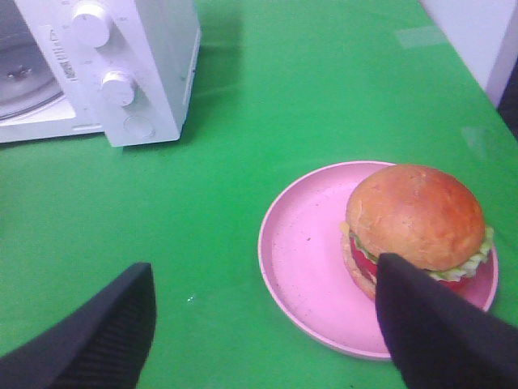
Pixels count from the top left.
right of the claw: the pink plate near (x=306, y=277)? Return a boolean.

true

right of the claw: the burger? Return a boolean.

true

Ignoring left-right and up-down, how far ahead of the fingers along the tool axis is the burger? Round it. Write numbers in words.

seventeen centimetres

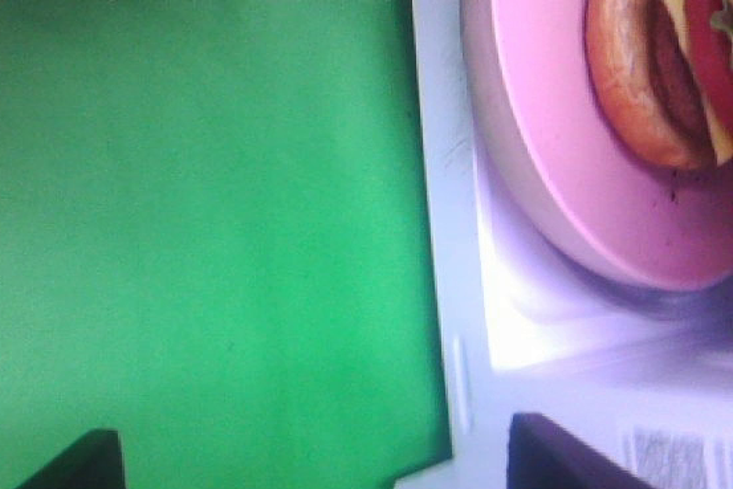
right of the claw: the burger? Return a boolean.

true

right of the claw: the green cloth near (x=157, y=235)? Return a boolean.

false

Ignoring left-right and up-down, how far ahead of the fingers along the tool axis is the green cloth? Round it. Write numbers in words.

thirteen centimetres

